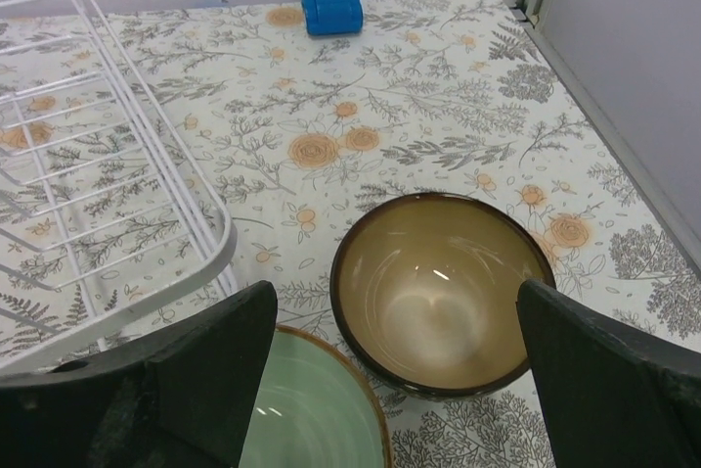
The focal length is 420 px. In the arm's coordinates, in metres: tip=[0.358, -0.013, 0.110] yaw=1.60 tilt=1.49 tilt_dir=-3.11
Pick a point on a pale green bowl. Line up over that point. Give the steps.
Pale green bowl: pixel (317, 419)
Going straight down, the gripper lands at: (389, 365)
Error right in the picture ~ -0.032 m
Error up in the picture ~ -0.029 m
Picture right, in the arm's axes = (cos(yaw), sin(yaw)) = (cos(1.60), sin(1.60)) = (-0.029, 1.000)
Picture up, in the arm's axes = (-sin(yaw), cos(yaw)) = (-1.000, -0.029)
Move = error right * picture right + error up * picture up = -0.032 * (-0.029, 1.000) + (-0.029) * (-1.000, -0.029) = (0.030, -0.031) m
New position = tip + move = (0.358, -0.013) + (0.030, -0.031) = (0.388, -0.044) m
Distance to move = sqrt(0.030**2 + (-0.031)**2) = 0.043 m
Lined up already (within 0.02 m)? 0.043 >= 0.02, so no
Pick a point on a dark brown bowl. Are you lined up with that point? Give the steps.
Dark brown bowl: pixel (435, 261)
Going straight down, the gripper lands at: (389, 365)
Error right in the picture ~ 0.026 m
Error up in the picture ~ 0.060 m
Picture right, in the arm's axes = (cos(yaw), sin(yaw)) = (cos(1.60), sin(1.60)) = (-0.029, 1.000)
Picture up, in the arm's axes = (-sin(yaw), cos(yaw)) = (-1.000, -0.029)
Move = error right * picture right + error up * picture up = 0.026 * (-0.029, 1.000) + 0.060 * (-1.000, -0.029) = (-0.061, 0.024) m
New position = tip + move = (0.358, -0.013) + (-0.061, 0.024) = (0.297, 0.011) m
Distance to move = sqrt((-0.061)**2 + 0.024**2) = 0.066 m
Lined up (within 0.02 m)? 0.066 >= 0.02, so no
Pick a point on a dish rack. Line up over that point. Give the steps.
Dish rack: pixel (93, 176)
Going straight down, the gripper lands at: (389, 365)
Error right in the picture ~ -0.221 m
Error up in the picture ~ 0.143 m
Picture right, in the arm's axes = (cos(yaw), sin(yaw)) = (cos(1.60), sin(1.60)) = (-0.029, 1.000)
Picture up, in the arm's axes = (-sin(yaw), cos(yaw)) = (-1.000, -0.029)
Move = error right * picture right + error up * picture up = -0.221 * (-0.029, 1.000) + 0.143 * (-1.000, -0.029) = (-0.137, -0.225) m
New position = tip + move = (0.358, -0.013) + (-0.137, -0.225) = (0.221, -0.238) m
Distance to move = sqrt((-0.137)**2 + (-0.225)**2) = 0.263 m
Lined up already (within 0.02 m)? 0.263 >= 0.02, so no
